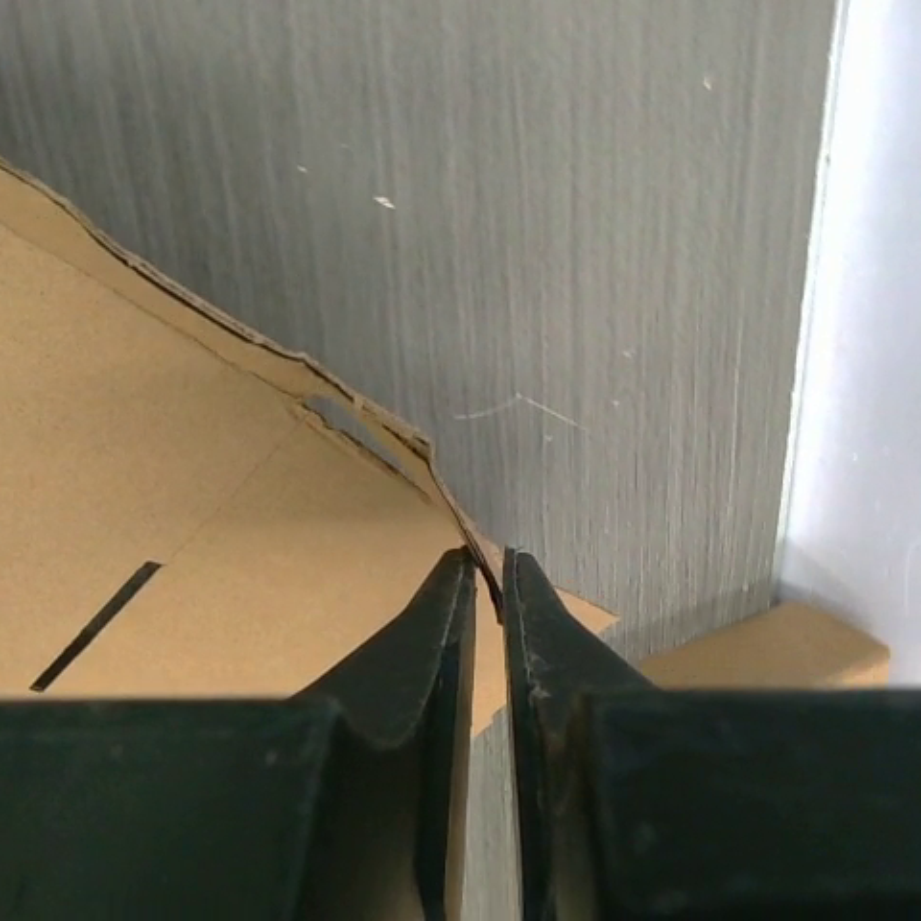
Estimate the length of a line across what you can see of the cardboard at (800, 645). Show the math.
Real size ~ 10.2 cm
Opposite edges: (684, 645), (883, 645)
Apparent size = 883 - 684 = 199 px
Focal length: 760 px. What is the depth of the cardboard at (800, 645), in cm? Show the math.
Depth = focal length * real size / apparent size = 760 * 10.2 / 199 = 39.0 cm
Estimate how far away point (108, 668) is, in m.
0.217
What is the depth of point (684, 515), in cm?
36.0
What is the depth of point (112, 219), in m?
0.208
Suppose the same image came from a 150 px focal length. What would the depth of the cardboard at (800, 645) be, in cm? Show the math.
Depth = focal length * real size / apparent size = 150 * 10.2 / 199 = 7.7 cm
